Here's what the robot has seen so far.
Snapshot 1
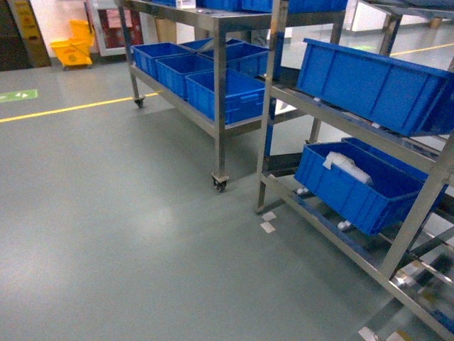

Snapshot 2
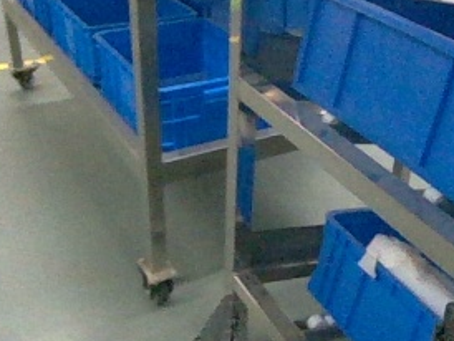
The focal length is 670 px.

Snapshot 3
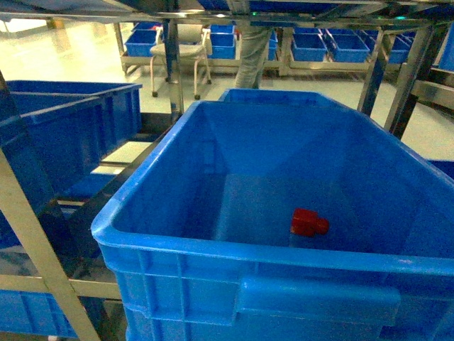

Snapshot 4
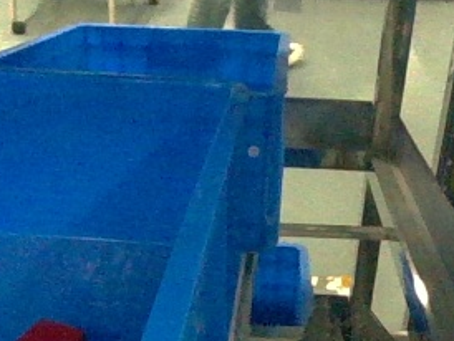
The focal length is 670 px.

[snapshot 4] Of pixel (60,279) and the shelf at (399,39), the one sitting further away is the shelf at (399,39).
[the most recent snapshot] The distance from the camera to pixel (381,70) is 3 feet.
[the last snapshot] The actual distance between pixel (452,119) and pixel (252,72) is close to 1 foot.
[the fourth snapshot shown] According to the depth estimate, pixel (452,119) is 3 feet from the camera.
